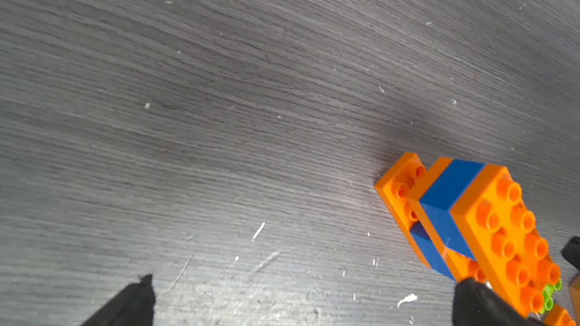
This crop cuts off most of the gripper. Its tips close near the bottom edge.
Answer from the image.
Say whether the arm needs to shift left or right to align with the blue brick at [462, 171]. Tell me briefly. Right for the blue brick at [462, 171].
